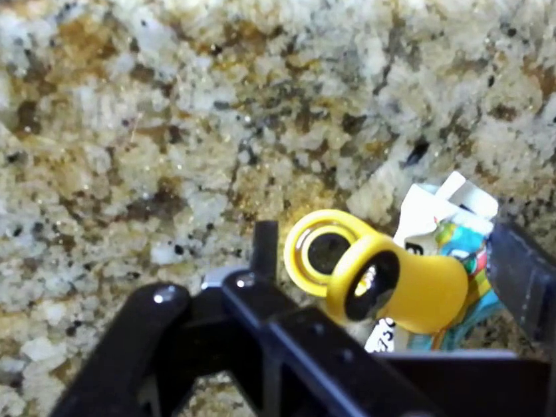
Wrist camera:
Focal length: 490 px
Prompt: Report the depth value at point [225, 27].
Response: 6.1 inches

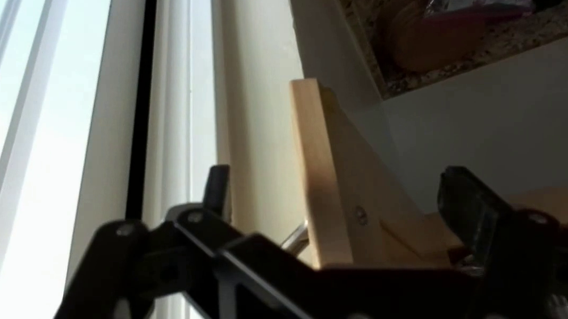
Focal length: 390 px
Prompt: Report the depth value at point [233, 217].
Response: 8.7 inches

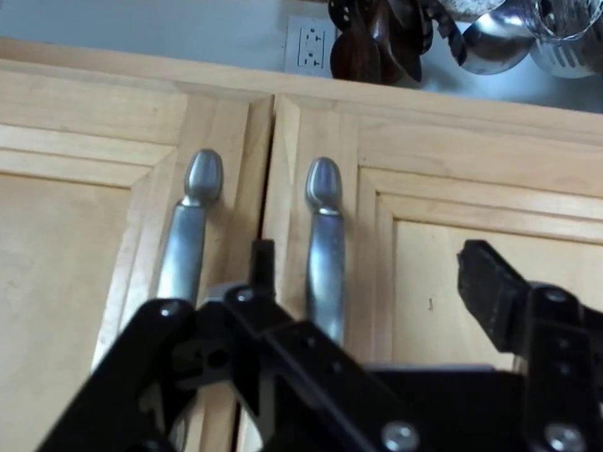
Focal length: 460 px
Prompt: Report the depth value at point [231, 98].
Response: 8.4 inches

